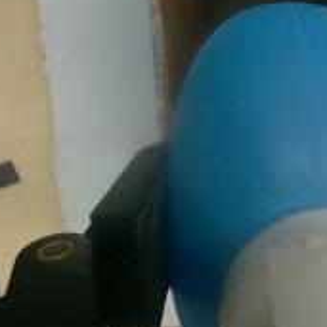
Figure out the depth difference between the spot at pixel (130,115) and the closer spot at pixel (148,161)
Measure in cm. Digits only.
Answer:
27.1
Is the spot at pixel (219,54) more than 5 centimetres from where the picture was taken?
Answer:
yep
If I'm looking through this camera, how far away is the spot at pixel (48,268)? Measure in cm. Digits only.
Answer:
7.0
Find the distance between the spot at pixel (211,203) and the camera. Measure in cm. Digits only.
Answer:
7.8
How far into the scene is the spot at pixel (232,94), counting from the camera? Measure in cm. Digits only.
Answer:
8.1
